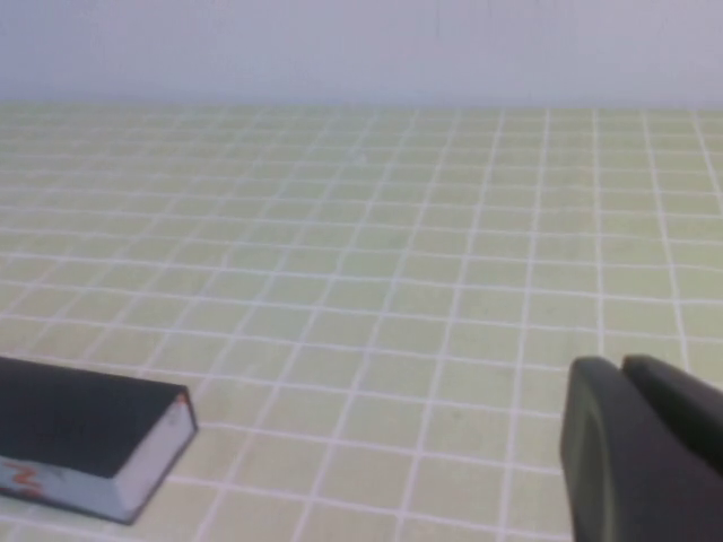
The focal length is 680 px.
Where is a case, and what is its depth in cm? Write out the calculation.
Position in the image: (78, 435)
Opposite edges: (80, 512), (101, 373)
Size in pixels = √((101 − 80)² + (512 − 373)²) = 141 px
True size ≈ 7.8 cm
Depth = focal length × true size ÷ size in pixels = 680 × 7.8 ÷ 141 = 37.6 cm
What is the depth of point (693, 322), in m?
0.464
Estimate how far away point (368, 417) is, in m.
0.421
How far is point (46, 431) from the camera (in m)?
0.378
